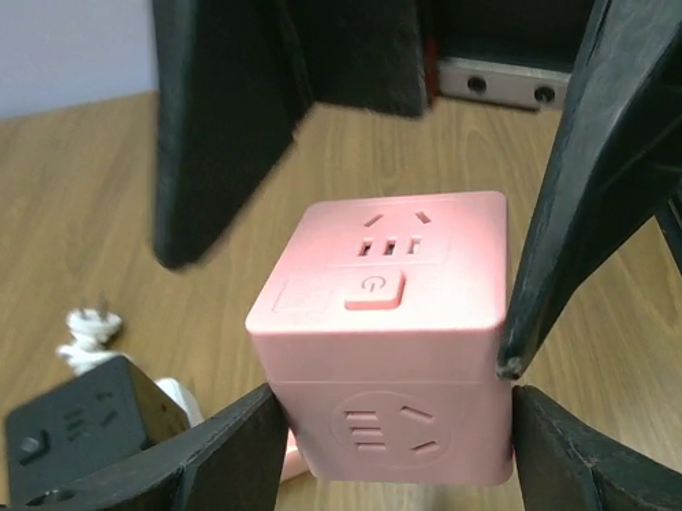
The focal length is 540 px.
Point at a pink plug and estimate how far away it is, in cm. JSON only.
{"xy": [373, 321], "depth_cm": 11.7}
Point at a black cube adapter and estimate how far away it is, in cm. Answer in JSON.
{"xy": [110, 413], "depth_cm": 23.2}
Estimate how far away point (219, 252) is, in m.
0.425
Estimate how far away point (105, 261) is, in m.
0.443
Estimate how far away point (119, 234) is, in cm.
46.4
